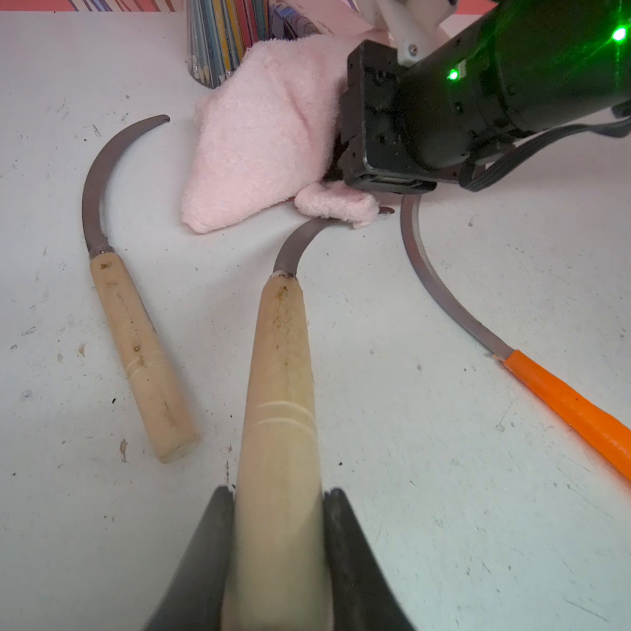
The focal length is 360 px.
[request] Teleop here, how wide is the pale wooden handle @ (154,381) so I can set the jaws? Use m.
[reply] 0.022
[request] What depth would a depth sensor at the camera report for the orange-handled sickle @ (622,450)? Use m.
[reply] 0.200
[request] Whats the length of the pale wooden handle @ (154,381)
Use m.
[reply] 0.128
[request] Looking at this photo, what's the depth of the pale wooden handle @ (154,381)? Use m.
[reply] 0.186
